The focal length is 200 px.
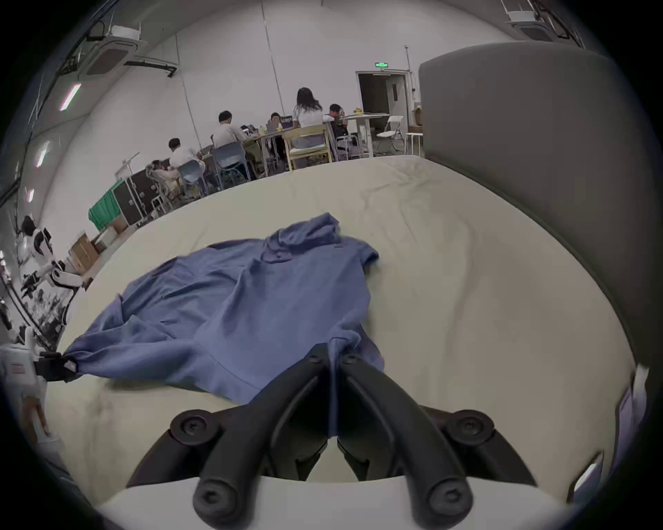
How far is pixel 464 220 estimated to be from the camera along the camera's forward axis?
0.361m

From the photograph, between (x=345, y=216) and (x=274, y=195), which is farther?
(x=274, y=195)

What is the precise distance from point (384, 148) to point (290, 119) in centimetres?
219.9

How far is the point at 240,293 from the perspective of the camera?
19.9 centimetres

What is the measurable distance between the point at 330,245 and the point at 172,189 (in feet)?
12.956

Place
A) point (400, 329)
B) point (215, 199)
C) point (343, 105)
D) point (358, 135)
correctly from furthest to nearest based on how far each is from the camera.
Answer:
point (343, 105) > point (358, 135) > point (215, 199) > point (400, 329)

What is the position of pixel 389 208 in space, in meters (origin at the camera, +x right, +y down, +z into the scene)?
(0.137, -0.134, 0.439)

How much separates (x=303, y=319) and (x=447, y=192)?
0.539 m

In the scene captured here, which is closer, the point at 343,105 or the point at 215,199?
the point at 215,199

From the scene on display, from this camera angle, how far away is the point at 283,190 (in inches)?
26.53

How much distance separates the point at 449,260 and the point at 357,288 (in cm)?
17.5

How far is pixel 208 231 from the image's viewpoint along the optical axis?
1.737ft

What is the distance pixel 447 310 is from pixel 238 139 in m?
3.012

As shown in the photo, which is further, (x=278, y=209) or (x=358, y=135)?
(x=358, y=135)

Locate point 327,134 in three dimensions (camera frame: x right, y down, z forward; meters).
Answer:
(-0.046, -1.738, 2.233)

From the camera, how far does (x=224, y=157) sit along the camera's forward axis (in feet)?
7.223

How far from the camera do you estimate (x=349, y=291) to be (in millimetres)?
203

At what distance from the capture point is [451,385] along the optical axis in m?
0.151

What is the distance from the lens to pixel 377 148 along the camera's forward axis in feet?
12.001

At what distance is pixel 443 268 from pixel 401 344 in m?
0.147

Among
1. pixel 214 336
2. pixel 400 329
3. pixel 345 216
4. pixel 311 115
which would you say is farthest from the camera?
pixel 311 115

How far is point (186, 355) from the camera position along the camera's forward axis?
14.6cm

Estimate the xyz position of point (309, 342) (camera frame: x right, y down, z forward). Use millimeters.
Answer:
(-18, 63, 152)
